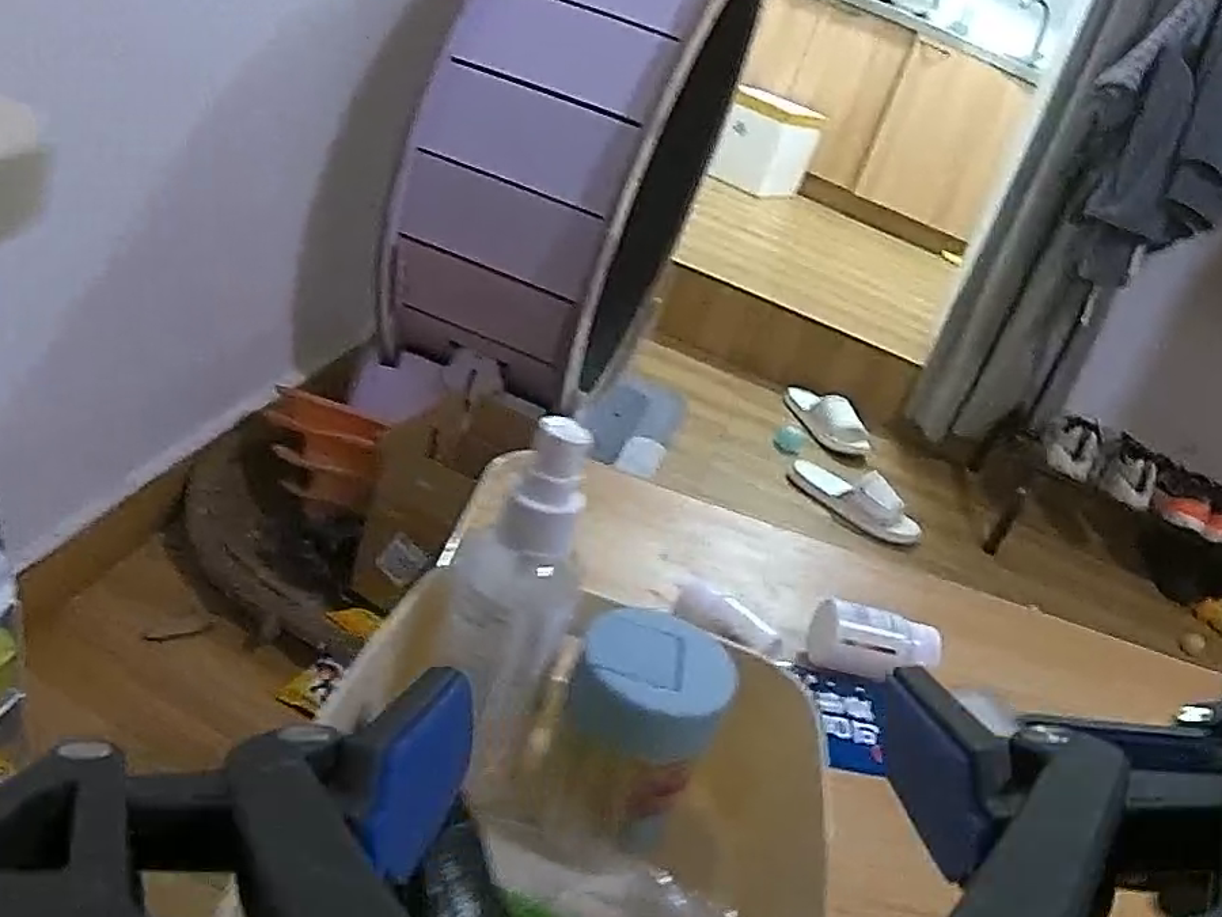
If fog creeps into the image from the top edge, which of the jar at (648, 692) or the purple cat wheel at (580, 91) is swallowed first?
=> The purple cat wheel
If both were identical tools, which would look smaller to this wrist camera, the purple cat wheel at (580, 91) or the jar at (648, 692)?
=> The purple cat wheel
